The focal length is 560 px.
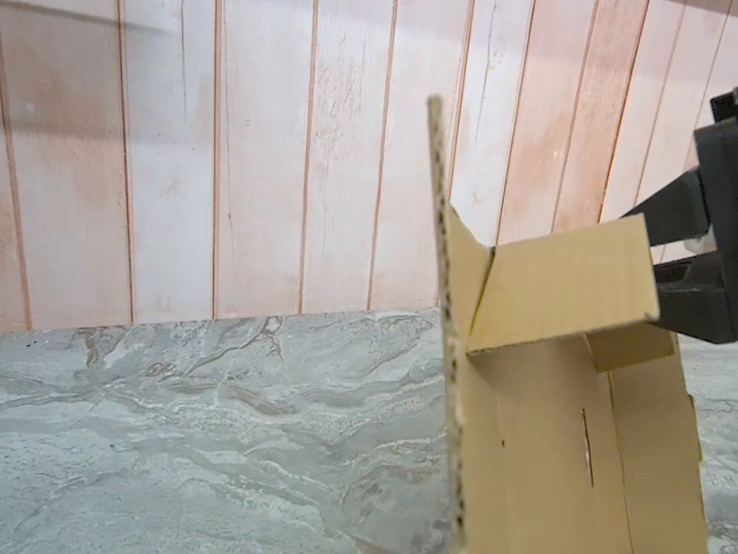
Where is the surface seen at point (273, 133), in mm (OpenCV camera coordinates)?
(-75, -113, 492)

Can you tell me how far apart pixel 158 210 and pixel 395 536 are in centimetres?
30.9

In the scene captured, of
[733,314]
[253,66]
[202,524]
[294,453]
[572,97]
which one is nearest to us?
[733,314]

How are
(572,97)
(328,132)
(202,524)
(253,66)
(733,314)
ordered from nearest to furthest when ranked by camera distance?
(733,314)
(202,524)
(253,66)
(328,132)
(572,97)

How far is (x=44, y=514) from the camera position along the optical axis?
1.094ft

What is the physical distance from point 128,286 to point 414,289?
0.256 metres

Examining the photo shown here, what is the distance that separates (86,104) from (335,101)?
18.3 centimetres

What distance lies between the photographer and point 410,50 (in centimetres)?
49.7

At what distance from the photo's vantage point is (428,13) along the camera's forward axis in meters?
0.489

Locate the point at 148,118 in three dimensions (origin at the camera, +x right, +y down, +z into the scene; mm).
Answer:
(-162, -114, 463)

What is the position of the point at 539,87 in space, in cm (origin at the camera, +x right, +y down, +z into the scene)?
(17.4, -17.9, 54.4)

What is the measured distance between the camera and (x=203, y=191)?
494 millimetres

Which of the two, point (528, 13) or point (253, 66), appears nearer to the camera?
point (253, 66)

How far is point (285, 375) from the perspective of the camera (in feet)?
1.502

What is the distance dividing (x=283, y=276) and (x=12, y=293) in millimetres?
199

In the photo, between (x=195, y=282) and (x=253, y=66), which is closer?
(x=253, y=66)

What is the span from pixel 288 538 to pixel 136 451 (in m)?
0.117

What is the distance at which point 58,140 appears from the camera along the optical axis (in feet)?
1.487

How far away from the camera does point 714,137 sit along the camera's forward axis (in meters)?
0.149

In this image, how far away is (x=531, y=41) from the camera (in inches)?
20.66

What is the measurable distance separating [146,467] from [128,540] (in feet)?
0.168

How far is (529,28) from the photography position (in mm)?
519
